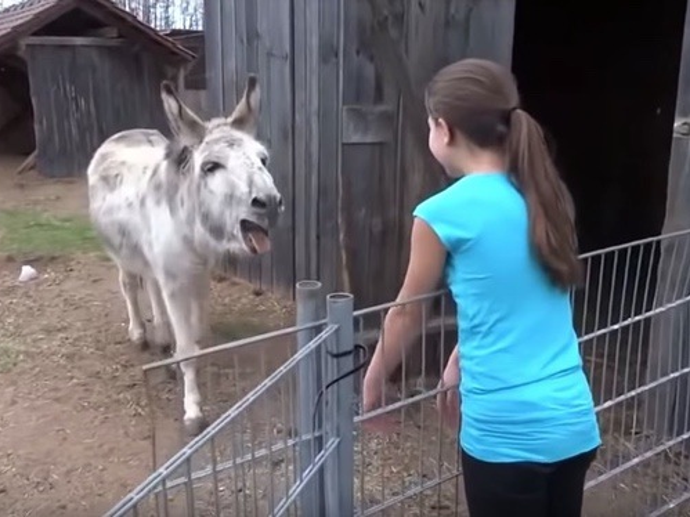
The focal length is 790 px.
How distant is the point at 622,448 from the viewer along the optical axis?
10.9ft

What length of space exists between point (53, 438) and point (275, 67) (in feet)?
10.4

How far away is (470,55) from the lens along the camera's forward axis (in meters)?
4.67

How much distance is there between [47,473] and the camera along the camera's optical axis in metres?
3.73

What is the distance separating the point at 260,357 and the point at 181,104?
246cm

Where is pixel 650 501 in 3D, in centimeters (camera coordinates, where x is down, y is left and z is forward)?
(104, -131, 341)

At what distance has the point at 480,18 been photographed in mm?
4599

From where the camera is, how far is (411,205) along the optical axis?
482 centimetres

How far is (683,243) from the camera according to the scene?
3.76 m

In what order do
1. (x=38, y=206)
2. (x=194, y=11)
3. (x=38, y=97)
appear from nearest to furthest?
1. (x=38, y=206)
2. (x=38, y=97)
3. (x=194, y=11)

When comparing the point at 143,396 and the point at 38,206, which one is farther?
the point at 38,206

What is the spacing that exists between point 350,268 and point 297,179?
130cm

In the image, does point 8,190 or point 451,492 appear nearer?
point 451,492

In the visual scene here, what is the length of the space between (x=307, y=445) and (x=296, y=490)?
0.40 ft

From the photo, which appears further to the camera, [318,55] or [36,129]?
[36,129]

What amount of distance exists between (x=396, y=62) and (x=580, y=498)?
3038 millimetres

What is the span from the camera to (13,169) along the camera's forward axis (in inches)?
498

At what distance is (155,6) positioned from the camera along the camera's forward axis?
28330 mm

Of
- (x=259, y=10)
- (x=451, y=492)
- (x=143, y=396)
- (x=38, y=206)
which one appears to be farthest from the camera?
(x=38, y=206)

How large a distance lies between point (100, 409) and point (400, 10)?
2793mm

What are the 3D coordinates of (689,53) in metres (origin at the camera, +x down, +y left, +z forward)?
(-0.97, -1.63, 3.78)

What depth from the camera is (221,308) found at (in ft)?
20.1

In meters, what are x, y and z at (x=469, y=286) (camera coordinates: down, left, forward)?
(0.07, -0.29, 1.85)
